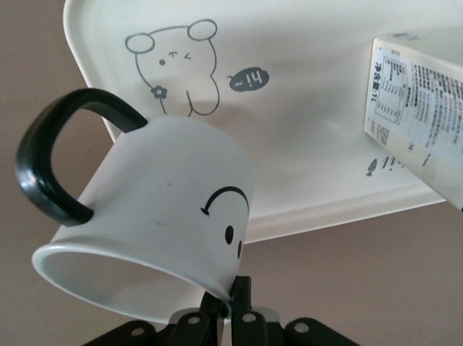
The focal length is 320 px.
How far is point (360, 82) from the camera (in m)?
0.230
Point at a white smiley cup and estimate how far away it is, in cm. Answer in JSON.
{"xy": [150, 237], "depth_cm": 11.4}
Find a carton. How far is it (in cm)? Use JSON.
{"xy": [436, 111], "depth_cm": 17.4}
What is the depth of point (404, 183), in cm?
28.3
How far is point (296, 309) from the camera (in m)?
0.362
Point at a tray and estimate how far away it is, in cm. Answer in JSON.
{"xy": [260, 58], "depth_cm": 21.4}
